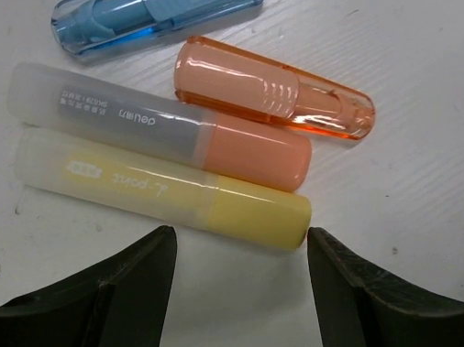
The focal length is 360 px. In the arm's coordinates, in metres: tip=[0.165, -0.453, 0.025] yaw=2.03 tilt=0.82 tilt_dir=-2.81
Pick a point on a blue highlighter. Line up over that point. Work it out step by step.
Blue highlighter: pixel (145, 4)
Where the gripper would land: (240, 233)
Gap right in the image ≈ -0.035 m
Gap up in the image ≈ 0.090 m
Image right, in the arm's axes = (cos(yaw), sin(yaw)) = (cos(2.03), sin(2.03)) = (-0.443, 0.896)
Image up, in the arm's axes = (-sin(yaw), cos(yaw)) = (-0.896, -0.443)
Move = gap right * image right + gap up * image up = -0.035 * (-0.443, 0.896) + 0.090 * (-0.896, -0.443) = (-0.065, -0.071) m
New position = tip + move = (0.165, -0.453) + (-0.065, -0.071) = (0.100, -0.524) m
Distance to move = sqrt((-0.065)^2 + (-0.071)^2) = 0.096 m
Already lined up (within 0.02 m)? 0.096 >= 0.02, so no
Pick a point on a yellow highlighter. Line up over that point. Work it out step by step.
Yellow highlighter: pixel (75, 167)
Where the gripper would land: (240, 233)
Gap right in the image ≈ -0.063 m
Gap up in the image ≈ 0.028 m
Image right, in the arm's axes = (cos(yaw), sin(yaw)) = (cos(2.03), sin(2.03)) = (-0.443, 0.896)
Image up, in the arm's axes = (-sin(yaw), cos(yaw)) = (-0.896, -0.443)
Move = gap right * image right + gap up * image up = -0.063 * (-0.443, 0.896) + 0.028 * (-0.896, -0.443) = (0.003, -0.069) m
New position = tip + move = (0.165, -0.453) + (0.003, -0.069) = (0.168, -0.522) m
Distance to move = sqrt(0.003^2 + (-0.069)^2) = 0.069 m
Already lined up (within 0.02 m)? 0.069 >= 0.02, so no
